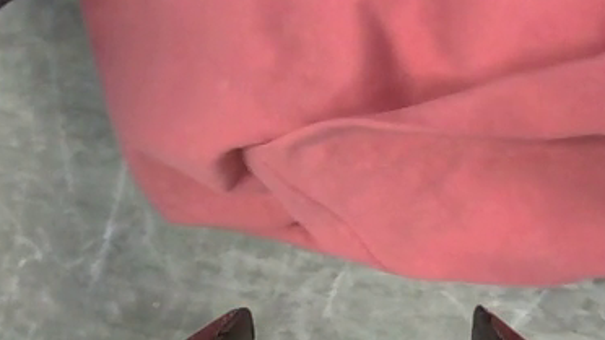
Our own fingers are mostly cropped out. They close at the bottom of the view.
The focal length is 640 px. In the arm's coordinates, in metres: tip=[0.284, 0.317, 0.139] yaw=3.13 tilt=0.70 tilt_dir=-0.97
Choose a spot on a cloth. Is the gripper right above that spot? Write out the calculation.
Cloth: pixel (516, 70)
Where the gripper would land: (479, 227)
Gap right in the image ≈ 0.008 m
Gap up in the image ≈ 0.053 m
Image right, in the arm's axes = (cos(yaw), sin(yaw)) = (cos(3.13), sin(3.13)) = (-1.000, 0.012)
Image up, in the arm's axes = (-sin(yaw), cos(yaw)) = (-0.012, -1.000)
Move = gap right * image right + gap up * image up = 0.008 * (-1.000, 0.012) + 0.053 * (-0.012, -1.000) = (-0.009, -0.053) m
New position = tip + move = (0.284, 0.317) + (-0.009, -0.053) = (0.275, 0.264) m
Length of the move = sqrt((-0.009)^2 + (-0.053)^2) = 0.054 m
Lined up (within 0.02 m)? 0.054 >= 0.02, so no
